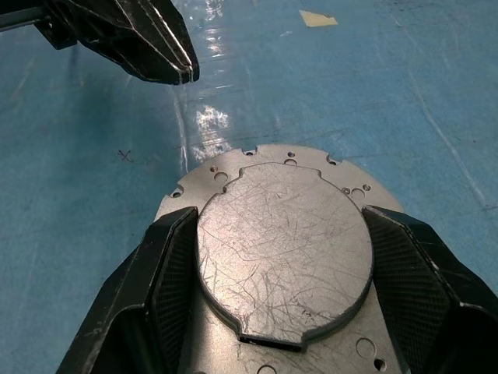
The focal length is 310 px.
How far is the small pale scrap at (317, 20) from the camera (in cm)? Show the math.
Actual size ≈ 2.8 cm
Edge pixels: (303, 18), (336, 24)
Apparent size = √((336 - 303)² + (24 - 18)²) = 34 px
Distance = focal length × actual size / apparent size = 310 × 2.8 / 34 = 25.5 cm
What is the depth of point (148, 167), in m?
0.168
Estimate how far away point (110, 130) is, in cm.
18.7
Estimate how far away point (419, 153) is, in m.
0.167
